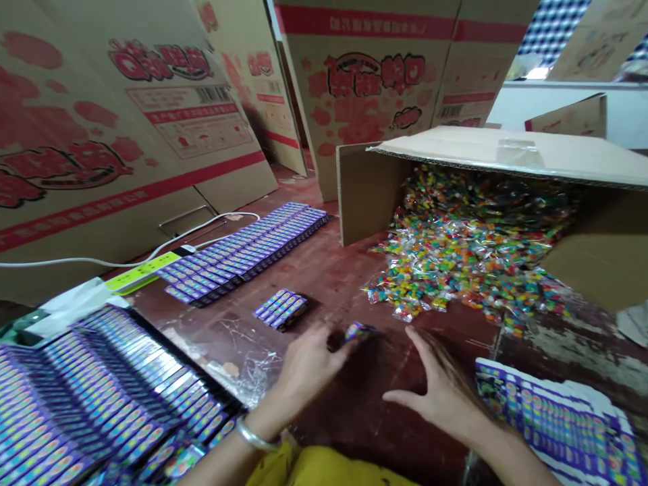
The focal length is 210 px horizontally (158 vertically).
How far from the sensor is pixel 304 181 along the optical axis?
1030 millimetres

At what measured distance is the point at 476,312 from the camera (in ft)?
1.316

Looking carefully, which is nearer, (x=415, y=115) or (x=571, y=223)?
(x=571, y=223)

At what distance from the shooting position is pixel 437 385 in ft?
0.826

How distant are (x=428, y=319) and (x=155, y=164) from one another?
83.7 cm

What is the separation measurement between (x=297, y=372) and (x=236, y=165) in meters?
0.813

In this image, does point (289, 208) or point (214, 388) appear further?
point (289, 208)

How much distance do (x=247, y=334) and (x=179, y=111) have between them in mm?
739

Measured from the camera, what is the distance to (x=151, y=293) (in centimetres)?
62.4

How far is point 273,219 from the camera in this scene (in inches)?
28.30

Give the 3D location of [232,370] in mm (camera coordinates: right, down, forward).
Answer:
(-153, 297, 420)

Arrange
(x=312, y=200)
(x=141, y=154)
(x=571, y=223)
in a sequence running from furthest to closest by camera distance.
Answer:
(x=312, y=200) > (x=141, y=154) > (x=571, y=223)

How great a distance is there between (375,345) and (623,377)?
440 mm

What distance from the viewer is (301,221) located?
69.5cm

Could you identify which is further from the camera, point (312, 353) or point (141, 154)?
point (141, 154)

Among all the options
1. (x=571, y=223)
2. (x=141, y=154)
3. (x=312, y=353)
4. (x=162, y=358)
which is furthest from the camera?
(x=141, y=154)

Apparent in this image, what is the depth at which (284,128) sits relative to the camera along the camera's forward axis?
0.911m

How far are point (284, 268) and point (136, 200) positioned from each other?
0.436 metres

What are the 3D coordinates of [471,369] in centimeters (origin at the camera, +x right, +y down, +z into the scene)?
(25.8, 29.7, 32.9)

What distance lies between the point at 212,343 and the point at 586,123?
9.072ft

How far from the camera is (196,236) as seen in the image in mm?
782

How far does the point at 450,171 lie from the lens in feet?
1.595

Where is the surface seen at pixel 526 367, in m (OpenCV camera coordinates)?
(0.358, 0.297, 0.312)
